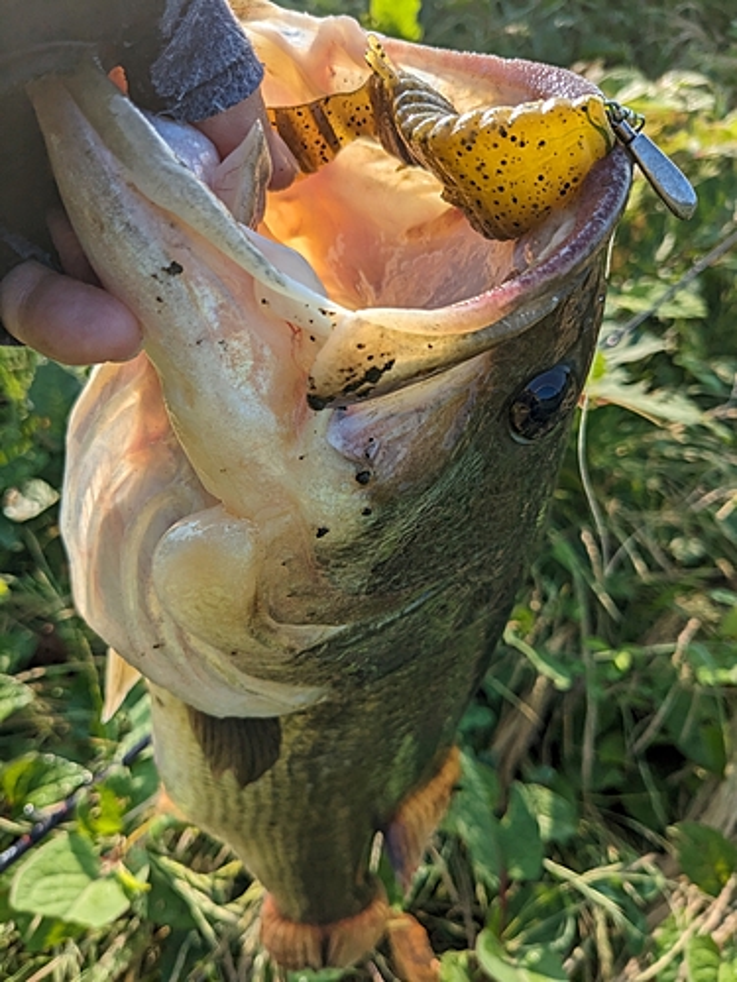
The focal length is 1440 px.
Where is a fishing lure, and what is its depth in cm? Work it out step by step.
Position in the image: (482, 146)
Edge pixels: (270, 110), (686, 181)
Apparent span = sqrt((686 - 270)^2 + (181 - 110)^2) = 422 px
Real span: about 8.5 cm
Depth = focal length * real span / apparent span = 1440 * 8.5 / 422 = 29.0 cm
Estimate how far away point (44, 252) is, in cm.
27.7
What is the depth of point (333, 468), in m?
0.29
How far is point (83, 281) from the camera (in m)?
0.28
